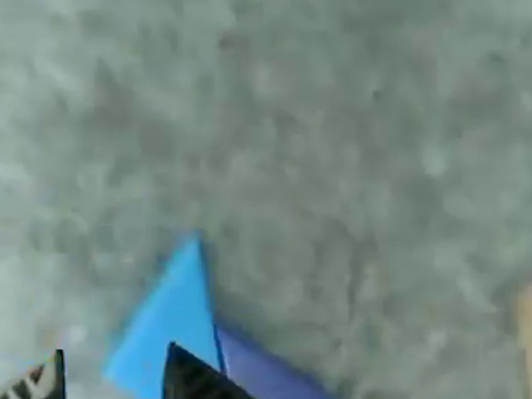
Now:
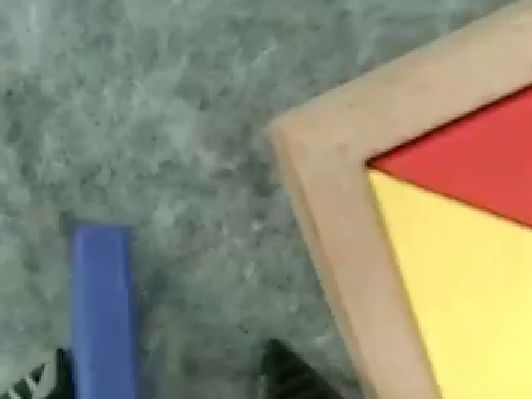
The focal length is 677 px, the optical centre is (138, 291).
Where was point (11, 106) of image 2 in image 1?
[353, 252]
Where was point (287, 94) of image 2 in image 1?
out of view
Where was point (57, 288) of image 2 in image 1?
[351, 380]
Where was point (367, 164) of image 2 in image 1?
out of view
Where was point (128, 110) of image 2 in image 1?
[430, 266]
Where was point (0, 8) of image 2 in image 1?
[364, 190]
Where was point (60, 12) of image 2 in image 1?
[401, 198]
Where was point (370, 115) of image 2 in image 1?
out of view
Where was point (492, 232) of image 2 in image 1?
out of view
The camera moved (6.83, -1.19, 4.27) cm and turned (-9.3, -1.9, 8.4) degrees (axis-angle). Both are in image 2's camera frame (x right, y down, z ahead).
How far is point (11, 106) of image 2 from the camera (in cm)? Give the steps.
Same point in image 1: (353, 252)
Lens distortion: small
Corrected for the turn = (353, 252) rotated by (9.3, 1.9, -8.4) degrees = (368, 105)
Parallax in x = 368 - 11 = 357 px
Pixels from centre = 368 - 138 = 230 px
Depth = (focal length * move right - pixels from centre * move ahead) / parallax = (677 * 6.83 - 230 * 4.27) / 357 = (4623.91 - 982.1) / 357 = 3641.81 / 357 = 10.2 cm
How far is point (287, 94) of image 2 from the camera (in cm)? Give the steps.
Same point in image 1: out of view, so can't triangulate
Estimated depth ~ 10.4 cm
